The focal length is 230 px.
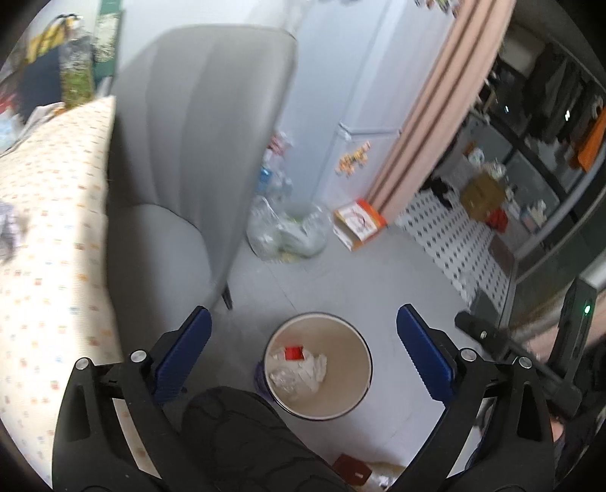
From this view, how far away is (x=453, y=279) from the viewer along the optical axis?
1284 mm

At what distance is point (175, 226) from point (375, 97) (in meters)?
0.752

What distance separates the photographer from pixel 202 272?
457 mm

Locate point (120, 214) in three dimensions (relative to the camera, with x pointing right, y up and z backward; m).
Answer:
(-0.481, 0.073, -0.471)

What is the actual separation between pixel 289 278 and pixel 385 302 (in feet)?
1.588

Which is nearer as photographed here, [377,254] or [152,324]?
[152,324]

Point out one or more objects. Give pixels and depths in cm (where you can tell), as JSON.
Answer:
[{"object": "patterned cloth", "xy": [45, 226]}, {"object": "round cream bin", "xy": [342, 336], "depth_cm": 52.0}, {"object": "crumpled white tissue", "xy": [303, 372], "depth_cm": 59.7}, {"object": "red scrap", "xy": [294, 353], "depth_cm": 62.8}, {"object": "grey chair", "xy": [181, 151], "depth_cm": 42.5}, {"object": "small red box", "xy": [352, 469]}]

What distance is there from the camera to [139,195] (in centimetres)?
49.3

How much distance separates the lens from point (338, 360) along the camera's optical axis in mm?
567

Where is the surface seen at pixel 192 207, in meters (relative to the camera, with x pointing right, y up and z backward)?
(-0.255, 0.080, -0.492)

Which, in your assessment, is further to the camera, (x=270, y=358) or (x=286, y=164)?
(x=286, y=164)

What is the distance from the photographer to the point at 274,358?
604 mm

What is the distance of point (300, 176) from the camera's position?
3.446 ft

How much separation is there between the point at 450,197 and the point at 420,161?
55.84 inches

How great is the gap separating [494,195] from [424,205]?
883 millimetres

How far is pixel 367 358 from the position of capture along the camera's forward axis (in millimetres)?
458

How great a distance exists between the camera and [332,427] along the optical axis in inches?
26.13

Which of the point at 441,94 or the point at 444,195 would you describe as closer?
the point at 441,94
